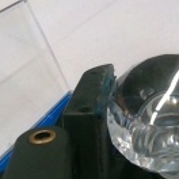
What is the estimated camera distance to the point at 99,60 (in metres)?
0.326

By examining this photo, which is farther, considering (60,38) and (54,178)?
(60,38)

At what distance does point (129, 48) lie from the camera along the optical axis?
34.2 centimetres

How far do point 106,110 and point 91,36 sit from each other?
0.278 meters

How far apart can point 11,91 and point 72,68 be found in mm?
88

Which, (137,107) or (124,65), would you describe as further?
(124,65)

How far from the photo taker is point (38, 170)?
6.9 centimetres

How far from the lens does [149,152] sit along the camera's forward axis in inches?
3.21

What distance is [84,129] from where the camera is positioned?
83 mm

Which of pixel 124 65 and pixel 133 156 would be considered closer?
pixel 133 156

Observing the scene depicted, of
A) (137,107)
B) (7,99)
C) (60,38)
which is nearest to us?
(137,107)

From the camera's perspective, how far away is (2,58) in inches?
8.87

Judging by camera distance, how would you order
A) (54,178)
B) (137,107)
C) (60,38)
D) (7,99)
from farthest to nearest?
1. (60,38)
2. (7,99)
3. (137,107)
4. (54,178)

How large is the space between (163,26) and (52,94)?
182 mm

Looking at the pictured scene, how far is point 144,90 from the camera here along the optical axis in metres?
0.090

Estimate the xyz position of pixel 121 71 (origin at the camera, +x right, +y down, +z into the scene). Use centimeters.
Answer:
(3.4, -1.9, 31.2)

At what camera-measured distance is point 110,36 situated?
36.1 cm

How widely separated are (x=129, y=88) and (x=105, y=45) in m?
0.258

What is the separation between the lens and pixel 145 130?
0.083 meters

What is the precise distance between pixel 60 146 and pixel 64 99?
7.23 inches

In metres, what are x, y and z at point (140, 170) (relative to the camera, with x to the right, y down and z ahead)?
(0.018, 0.028, 0.100)

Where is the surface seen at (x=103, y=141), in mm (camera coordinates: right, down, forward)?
(4, 15, 86)

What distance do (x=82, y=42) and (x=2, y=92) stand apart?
13.9cm
